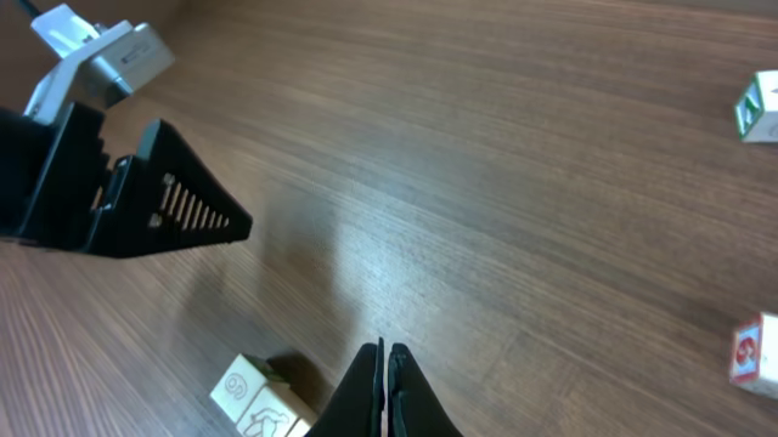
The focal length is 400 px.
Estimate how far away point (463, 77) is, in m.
0.34
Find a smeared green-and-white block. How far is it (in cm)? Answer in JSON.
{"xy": [757, 103], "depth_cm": 22.3}
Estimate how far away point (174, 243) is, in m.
0.19
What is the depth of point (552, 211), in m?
0.26
